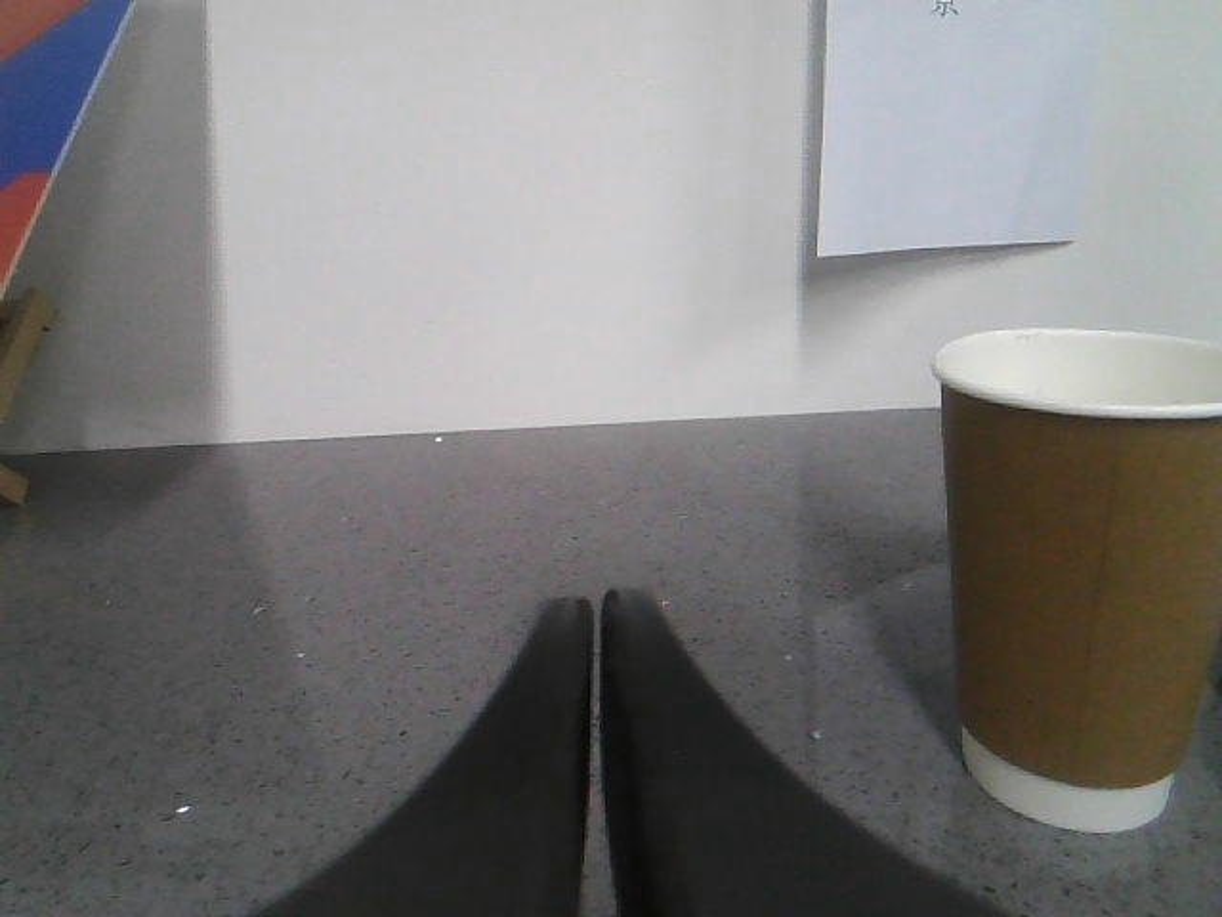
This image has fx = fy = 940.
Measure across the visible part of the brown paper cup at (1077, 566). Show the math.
Actual span: about 14.6 cm
Edges: (1077, 331), (1077, 830)
Span in pixels = 830 - 331 = 499 px
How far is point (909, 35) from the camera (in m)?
0.570
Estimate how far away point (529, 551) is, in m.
0.462
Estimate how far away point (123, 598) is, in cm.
43.1
